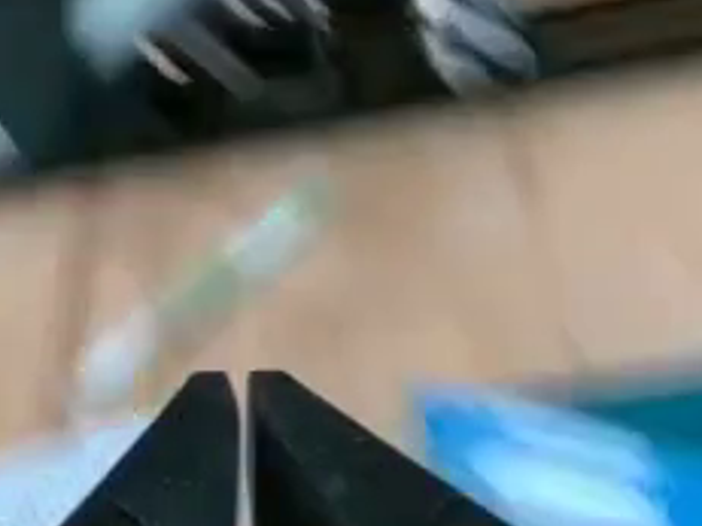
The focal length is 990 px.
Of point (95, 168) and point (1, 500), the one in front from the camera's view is point (1, 500).
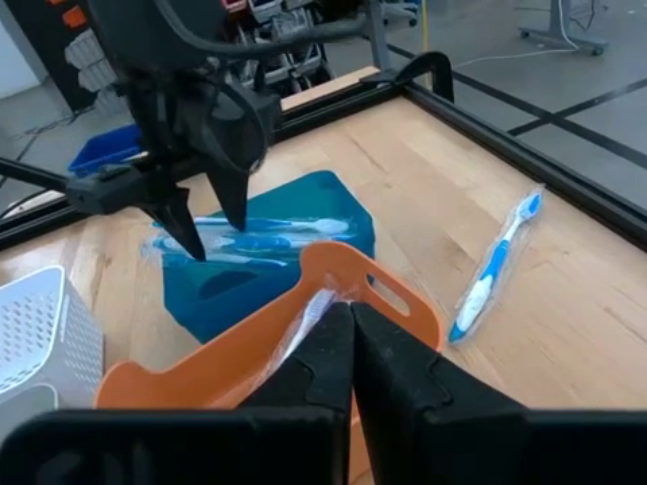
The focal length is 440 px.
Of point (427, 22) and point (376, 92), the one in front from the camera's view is point (376, 92).
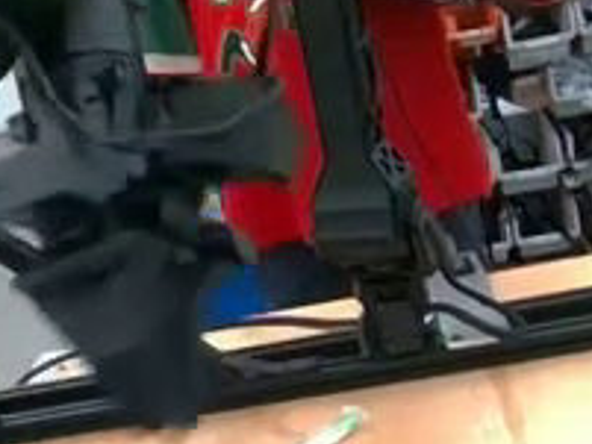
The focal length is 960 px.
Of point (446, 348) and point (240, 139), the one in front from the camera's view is point (240, 139).
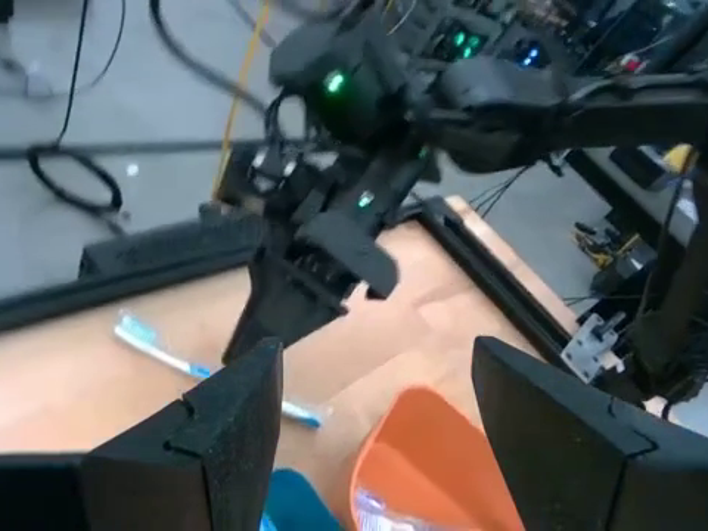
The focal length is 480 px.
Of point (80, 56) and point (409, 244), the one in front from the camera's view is point (409, 244).
